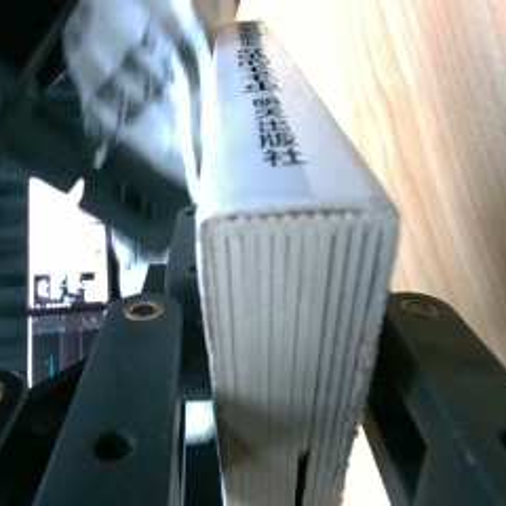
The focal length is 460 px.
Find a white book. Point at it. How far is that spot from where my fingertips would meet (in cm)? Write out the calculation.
Where the fingertips would meet: pixel (266, 261), depth ~ 11.2 cm
White book: pixel (296, 207), depth ~ 5.2 cm
Ahead = object depth - fingertip depth = 5.2 - 11.2 = -6.0 cm
Right of the fingertips ~ -0.2 cm
Down from the fingertips ~ -0.7 cm
Distance = sqrt(ahead**2 + right**2 + down**2) = sqrt((-6.0)**2 + (-0.2)**2 + (-0.7)**2) = 6.0 cm
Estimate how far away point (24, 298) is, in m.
2.044
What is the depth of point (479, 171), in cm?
18.6
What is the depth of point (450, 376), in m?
0.062
